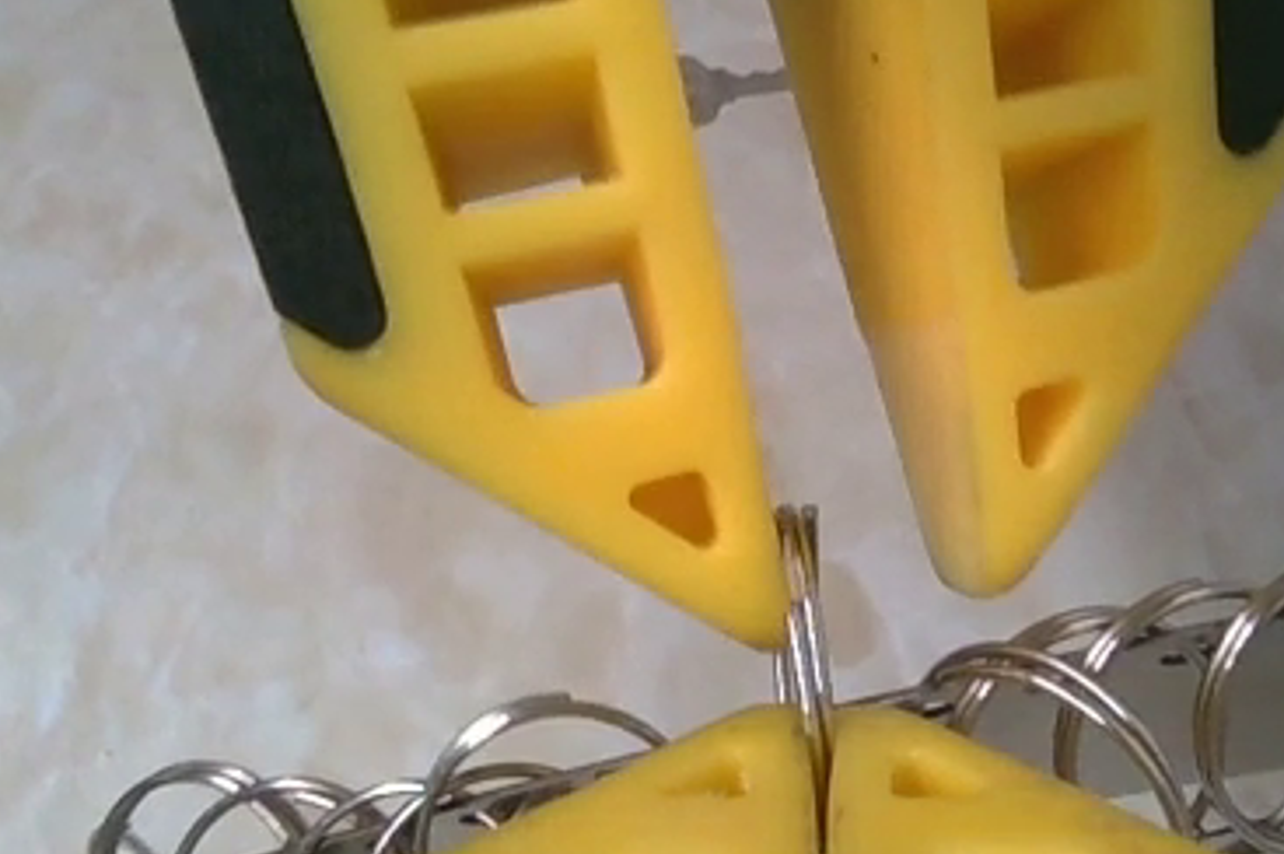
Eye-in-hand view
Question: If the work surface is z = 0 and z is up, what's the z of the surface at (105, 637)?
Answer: ~0.0 inches

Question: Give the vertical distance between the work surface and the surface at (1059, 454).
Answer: ~9.1 inches

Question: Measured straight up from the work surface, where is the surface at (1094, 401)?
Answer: ~9.2 inches

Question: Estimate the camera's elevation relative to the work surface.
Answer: ~12.5 inches

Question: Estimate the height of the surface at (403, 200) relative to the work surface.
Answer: ~9.8 inches

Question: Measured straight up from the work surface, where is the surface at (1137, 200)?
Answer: ~9.5 inches

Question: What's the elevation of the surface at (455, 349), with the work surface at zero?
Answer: ~9.5 inches

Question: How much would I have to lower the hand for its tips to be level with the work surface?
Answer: ~8.6 inches

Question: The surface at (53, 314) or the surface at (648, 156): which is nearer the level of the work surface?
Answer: the surface at (53, 314)

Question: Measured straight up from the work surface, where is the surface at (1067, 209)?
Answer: ~9.2 inches

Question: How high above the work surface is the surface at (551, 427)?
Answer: ~9.4 inches

